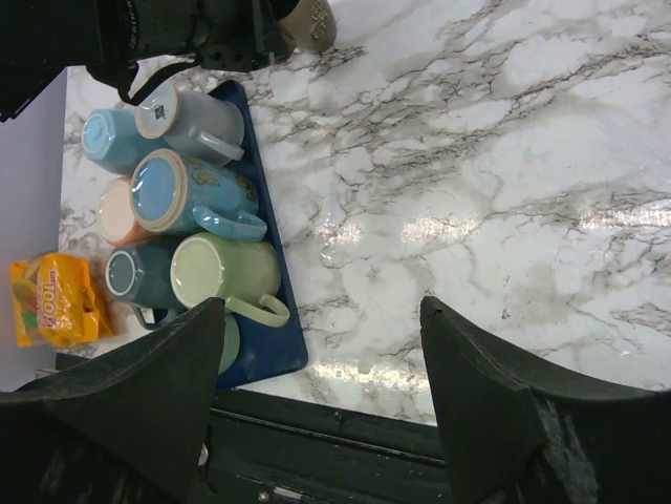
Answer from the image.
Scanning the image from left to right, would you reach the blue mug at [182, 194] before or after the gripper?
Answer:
before
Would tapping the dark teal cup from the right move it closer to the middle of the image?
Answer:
no
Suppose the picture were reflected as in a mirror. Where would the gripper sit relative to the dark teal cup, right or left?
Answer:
left
